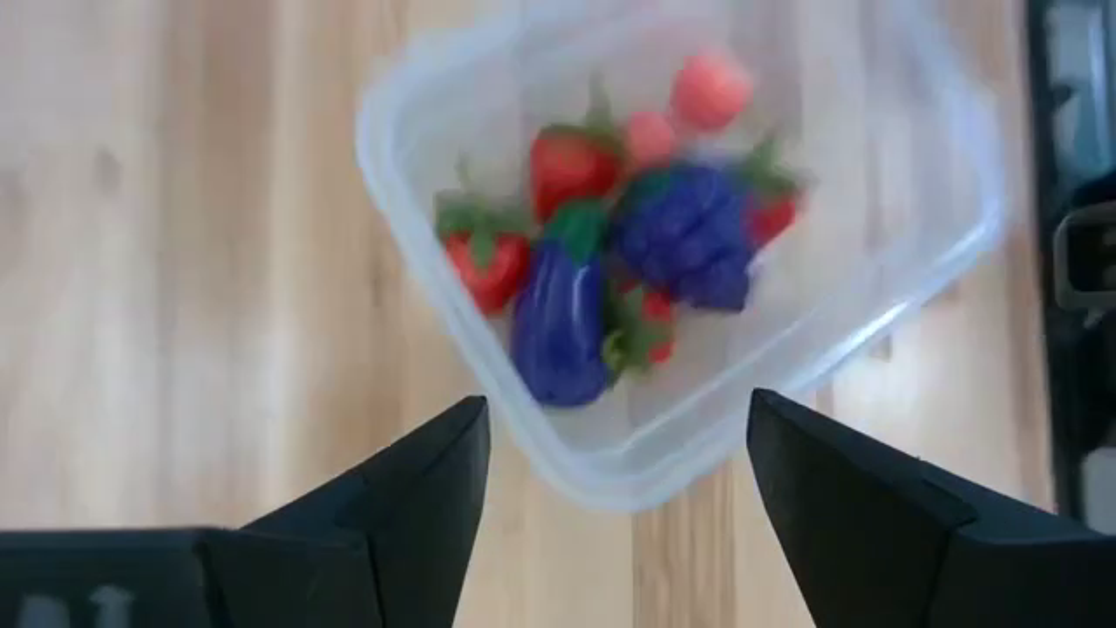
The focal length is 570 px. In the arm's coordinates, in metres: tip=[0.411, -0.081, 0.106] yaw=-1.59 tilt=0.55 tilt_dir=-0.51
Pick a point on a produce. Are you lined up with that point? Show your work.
Produce: at (621, 245)
Going straight down, the gripper lands at: (512, 408)
Error right in the picture ≈ 0.032 m
Error up in the picture ≈ 0.057 m
Picture right, in the arm's axes = (cos(yaw), sin(yaw)) = (cos(-1.59), sin(-1.59)) = (-0.019, -1.000)
Picture up, in the arm's axes = (-sin(yaw), cos(yaw)) = (1.000, -0.019)
Move = error right × picture right + error up × picture up = 0.032 × (-0.019, -1.000) + 0.057 × (1.000, -0.019) = (0.056, -0.033) m
Goal = tip + move = (0.411, -0.081) + (0.056, -0.033) = (0.467, -0.114) m
Distance to move = √(0.056² + (-0.033)²) = 0.065 m
Lined up (within 0.02 m)? 0.065 ≥ 0.02, so no
